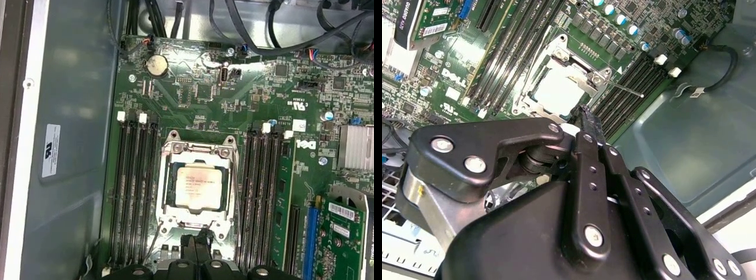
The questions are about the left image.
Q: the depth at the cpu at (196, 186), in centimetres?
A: The cpu at (196, 186) sits about 25.3 centimetres away.
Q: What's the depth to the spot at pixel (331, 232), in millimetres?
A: Roughly 229 millimetres.
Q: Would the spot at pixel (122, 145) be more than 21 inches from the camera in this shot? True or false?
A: false
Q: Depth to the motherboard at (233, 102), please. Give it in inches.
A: That's 10.4 inches.
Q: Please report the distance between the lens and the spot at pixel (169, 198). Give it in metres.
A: Depth: 0.256 metres.
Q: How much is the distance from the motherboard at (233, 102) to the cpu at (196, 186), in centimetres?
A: My estimate is 9.0 centimetres.
